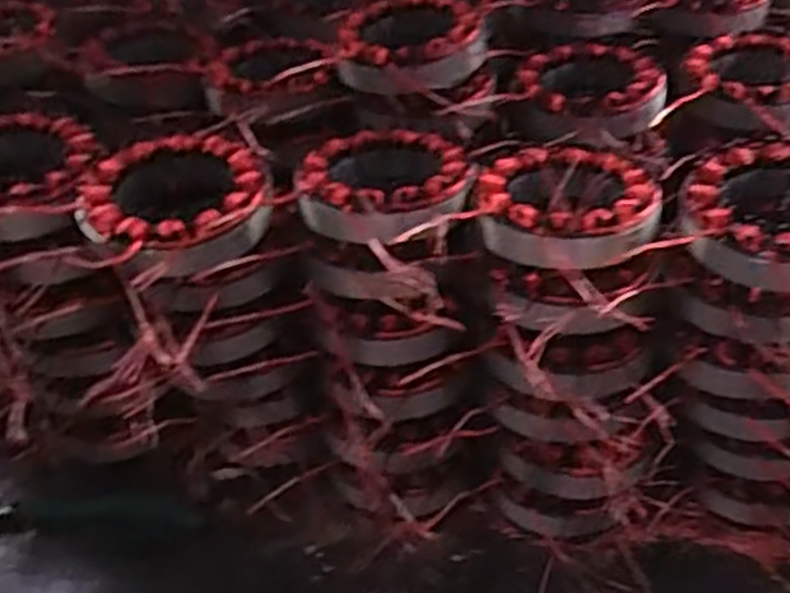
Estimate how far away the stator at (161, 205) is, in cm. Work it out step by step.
Opposite edges: (74, 213), (272, 213)
Physical size ≈ 9.6 cm
Size in pixels = 272 − 74 = 198 px
Focal length ≈ 820 px
Distance from the camera = focal length × physical size ÷ size in pixels = 820 × 9.6 ÷ 198 = 39.8 cm
